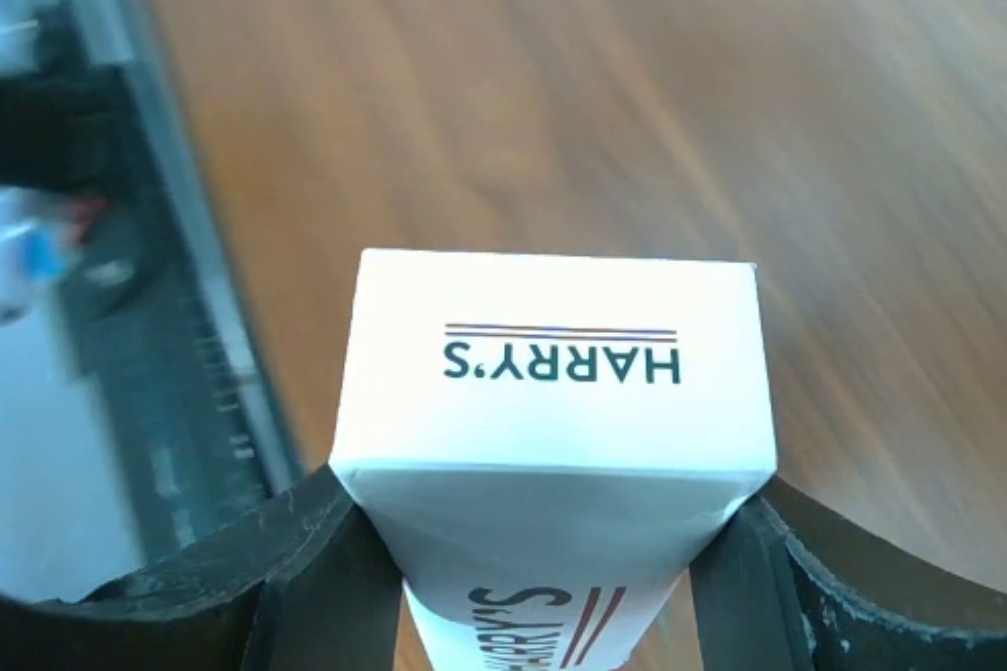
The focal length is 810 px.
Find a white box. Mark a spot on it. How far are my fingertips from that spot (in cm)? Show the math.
Where the fingertips would meet: at (550, 436), depth ≈ 14.9 cm
White box: at (556, 423), depth ≈ 10.0 cm
Ahead = object depth - fingertip depth = 10.0 - 14.9 = -4.9 cm
Right of the fingertips ≈ 0.1 cm
Down from the fingertips ≈ -0.7 cm
Straight-line distance = sqrt(ahead^2 + right^2 + down^2) = sqrt((-4.9)^2 + 0.1^2 + (-0.7)^2) = 5.0 cm
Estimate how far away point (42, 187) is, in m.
0.447
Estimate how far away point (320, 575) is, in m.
0.077
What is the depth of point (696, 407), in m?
0.101
